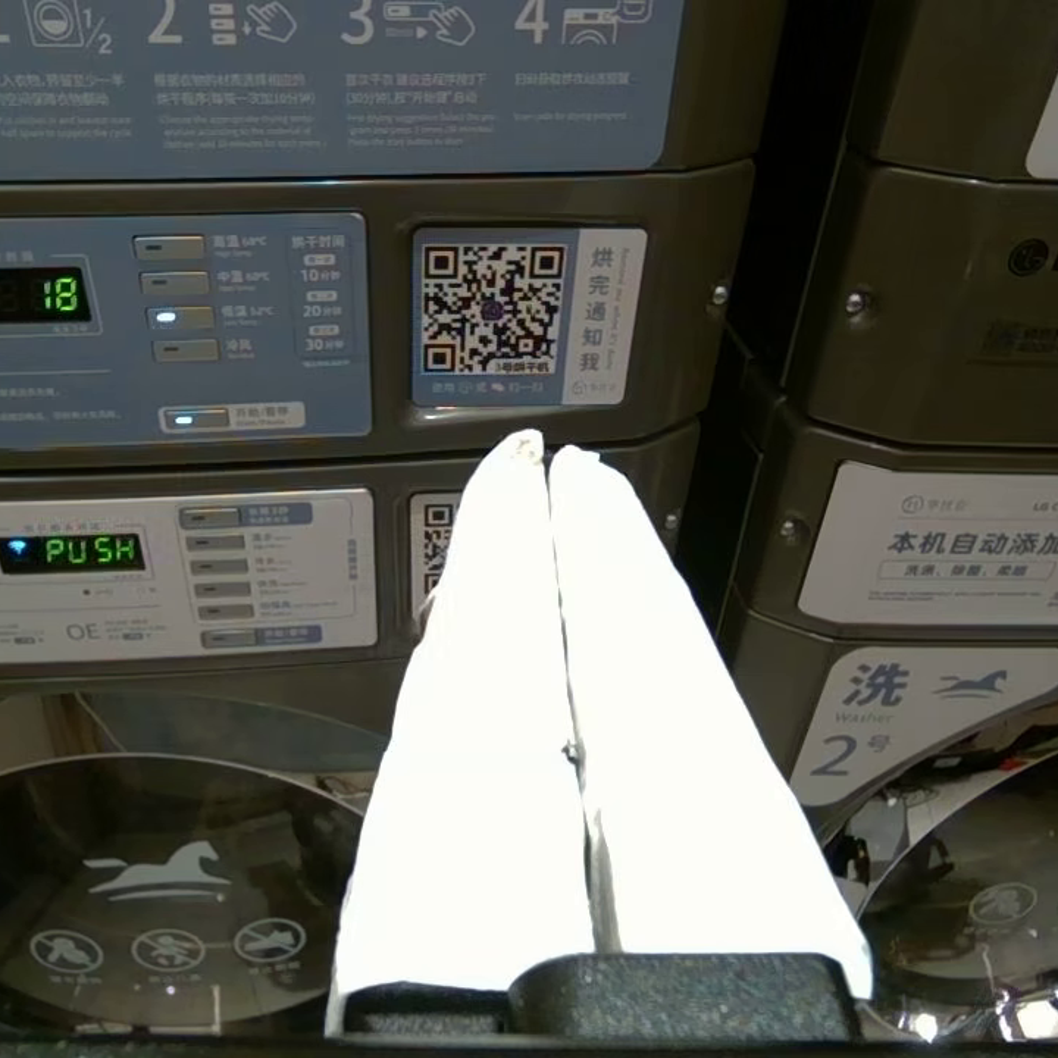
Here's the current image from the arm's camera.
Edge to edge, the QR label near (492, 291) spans 61 millimeters.
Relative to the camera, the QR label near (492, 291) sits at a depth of 412 millimeters.
